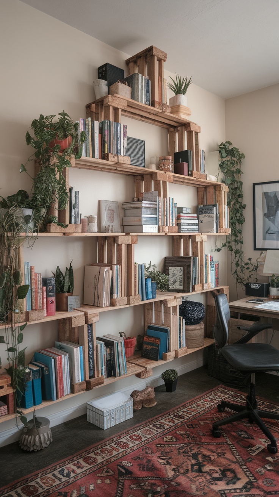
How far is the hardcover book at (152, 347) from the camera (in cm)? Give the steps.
Edge pixels: (152, 336), (149, 359)
Physical size ≈ 19.9 cm
Size in the image = √((152 - 149)² + (359 - 336)²) = 23 px
Focal length ≈ 360 px
Distance = focal length · physical size / size in the image = 360 · 19.9 / 23 = 311.5 cm
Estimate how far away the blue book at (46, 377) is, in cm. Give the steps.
Edge pixels: (42, 353), (46, 400)
Physical size ≈ 30.7 cm
Size in the image = √((46 - 42)² + (400 - 353)²) = 47 px
Distance = focal length · physical size / size in the image = 360 · 30.7 / 47 = 235.1 cm
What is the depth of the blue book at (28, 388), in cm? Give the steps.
Edge pixels: (27, 367), (27, 408)
Physical size ≈ 25.7 cm
Size in the image = 408 - 367 = 41 px
Distance = focal length · physical size / size in the image = 360 · 25.7 / 41 = 225.7 cm
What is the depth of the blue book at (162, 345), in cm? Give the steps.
Edge pixels: (158, 326), (158, 359)
Physical size ≈ 28.2 cm
Size in the image = 359 - 326 = 33 px
Distance = focal length · physical size / size in the image = 360 · 28.2 / 33 = 307.6 cm
